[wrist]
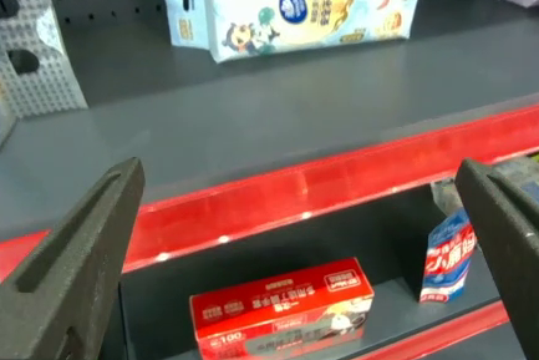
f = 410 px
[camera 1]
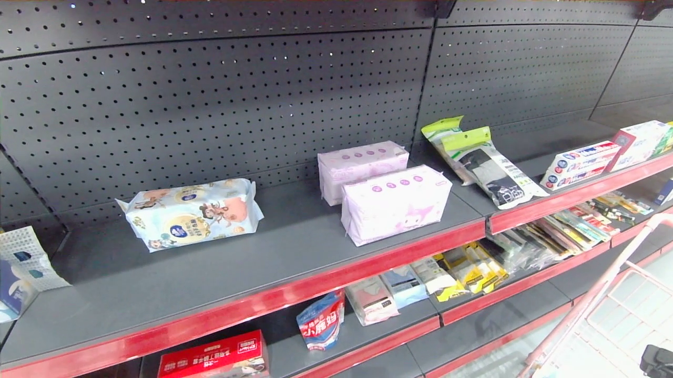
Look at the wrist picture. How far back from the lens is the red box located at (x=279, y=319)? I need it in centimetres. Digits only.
51.7

